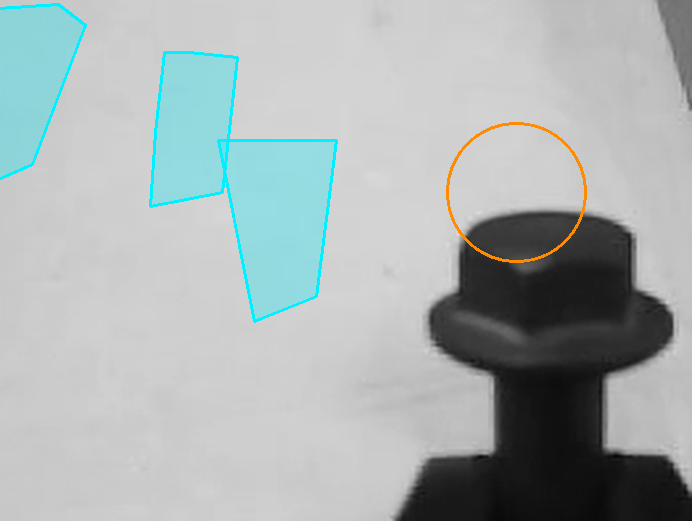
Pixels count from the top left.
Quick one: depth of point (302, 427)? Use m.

0.397 meters

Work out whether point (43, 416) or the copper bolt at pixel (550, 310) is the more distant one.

Point (43, 416)

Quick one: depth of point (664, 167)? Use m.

0.439 meters

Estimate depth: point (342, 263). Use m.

0.426 meters

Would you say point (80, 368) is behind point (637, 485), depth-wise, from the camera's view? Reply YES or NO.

YES

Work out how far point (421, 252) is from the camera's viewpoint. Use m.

0.426 meters

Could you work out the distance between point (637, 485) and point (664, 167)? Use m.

0.347 meters

